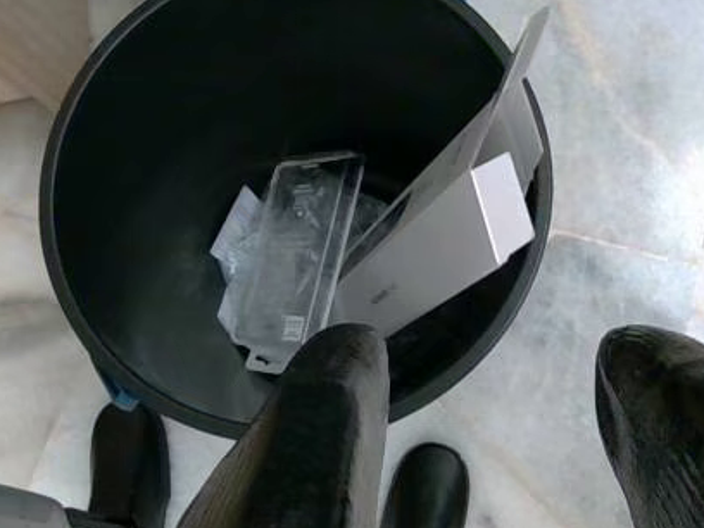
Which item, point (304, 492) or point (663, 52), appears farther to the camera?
point (663, 52)

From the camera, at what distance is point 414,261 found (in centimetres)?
43.1

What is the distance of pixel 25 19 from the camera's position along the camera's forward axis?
63.9 cm

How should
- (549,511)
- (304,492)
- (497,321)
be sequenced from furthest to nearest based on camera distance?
(549,511)
(497,321)
(304,492)

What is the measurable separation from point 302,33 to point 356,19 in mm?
44

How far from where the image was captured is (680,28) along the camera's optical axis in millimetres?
674

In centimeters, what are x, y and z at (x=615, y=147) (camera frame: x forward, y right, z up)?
(66.2, 25.3, 11.2)

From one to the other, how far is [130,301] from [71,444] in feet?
0.90

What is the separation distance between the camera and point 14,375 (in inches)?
27.31

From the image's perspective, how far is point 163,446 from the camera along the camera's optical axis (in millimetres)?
654

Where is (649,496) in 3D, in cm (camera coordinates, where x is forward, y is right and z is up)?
(7.9, 3.5, -2.7)

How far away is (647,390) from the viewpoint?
0.08 metres

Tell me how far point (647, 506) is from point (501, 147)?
1.050 feet

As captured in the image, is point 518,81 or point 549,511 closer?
point 518,81

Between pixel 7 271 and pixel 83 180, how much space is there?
32.3 centimetres

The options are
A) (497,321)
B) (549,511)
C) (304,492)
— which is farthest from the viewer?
(549,511)

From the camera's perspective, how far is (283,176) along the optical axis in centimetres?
64.0

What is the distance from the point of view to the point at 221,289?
61.6 centimetres

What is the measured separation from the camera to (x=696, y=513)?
66 millimetres

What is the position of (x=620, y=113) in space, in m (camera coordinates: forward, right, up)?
(0.667, 0.259, 0.146)

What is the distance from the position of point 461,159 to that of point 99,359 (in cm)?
23.3

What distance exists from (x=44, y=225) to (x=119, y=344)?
8.2 centimetres
